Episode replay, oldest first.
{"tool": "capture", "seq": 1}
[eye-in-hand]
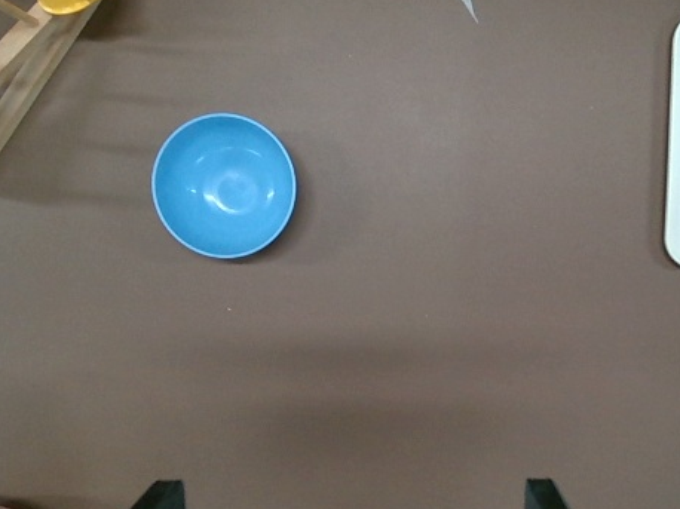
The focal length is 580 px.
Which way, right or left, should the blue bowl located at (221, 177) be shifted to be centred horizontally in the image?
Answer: right
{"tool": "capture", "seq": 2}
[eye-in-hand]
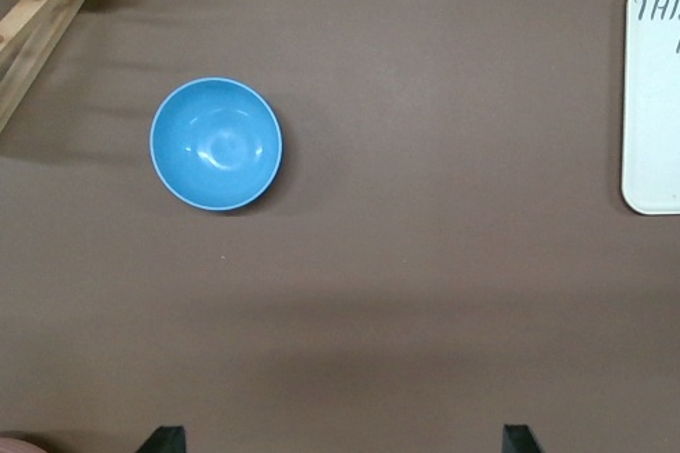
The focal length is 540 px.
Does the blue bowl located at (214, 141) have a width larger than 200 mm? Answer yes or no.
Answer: No
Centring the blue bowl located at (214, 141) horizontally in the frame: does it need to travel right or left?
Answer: right
